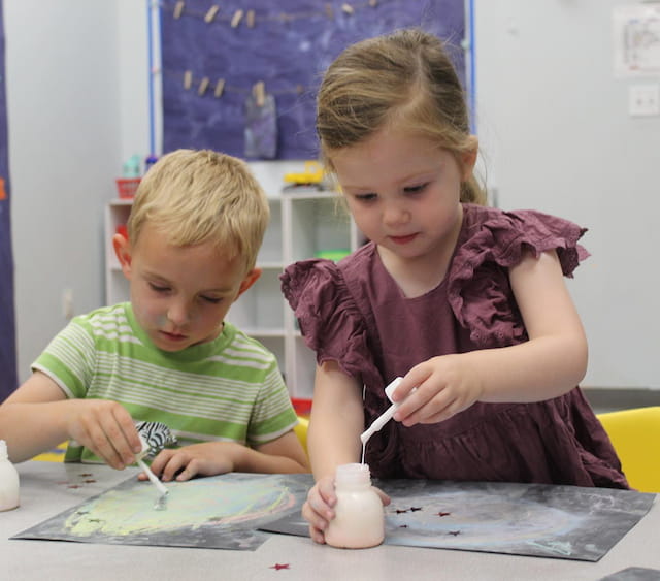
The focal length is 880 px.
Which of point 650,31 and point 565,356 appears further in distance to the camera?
point 650,31

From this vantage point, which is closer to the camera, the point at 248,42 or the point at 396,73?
the point at 396,73

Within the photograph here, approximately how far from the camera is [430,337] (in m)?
1.05

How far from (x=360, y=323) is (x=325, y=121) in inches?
9.8

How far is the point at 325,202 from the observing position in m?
3.71

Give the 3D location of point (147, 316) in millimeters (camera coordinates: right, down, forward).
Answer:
(-248, 35, 1196)

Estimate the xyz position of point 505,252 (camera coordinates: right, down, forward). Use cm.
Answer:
(20, -4, 99)

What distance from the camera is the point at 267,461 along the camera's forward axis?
119 centimetres

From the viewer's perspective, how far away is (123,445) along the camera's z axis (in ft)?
3.20

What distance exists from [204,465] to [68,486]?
16cm

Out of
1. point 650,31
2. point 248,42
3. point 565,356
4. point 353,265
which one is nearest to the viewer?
point 565,356

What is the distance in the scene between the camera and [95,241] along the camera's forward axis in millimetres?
4070

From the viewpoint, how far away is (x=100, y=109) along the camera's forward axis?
13.6 feet

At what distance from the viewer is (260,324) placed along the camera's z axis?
4.17 metres

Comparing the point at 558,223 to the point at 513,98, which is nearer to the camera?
the point at 558,223

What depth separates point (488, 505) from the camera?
850 millimetres

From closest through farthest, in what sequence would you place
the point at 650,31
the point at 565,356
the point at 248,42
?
the point at 565,356 < the point at 650,31 < the point at 248,42

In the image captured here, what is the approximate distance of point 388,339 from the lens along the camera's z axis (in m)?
1.07

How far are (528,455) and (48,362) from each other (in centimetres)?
66

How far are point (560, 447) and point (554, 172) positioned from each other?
97.5 inches

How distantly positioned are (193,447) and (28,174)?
9.14 ft

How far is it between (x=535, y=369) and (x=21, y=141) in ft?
10.3

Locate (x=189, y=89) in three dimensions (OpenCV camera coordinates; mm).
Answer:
(-670, -957, 4172)
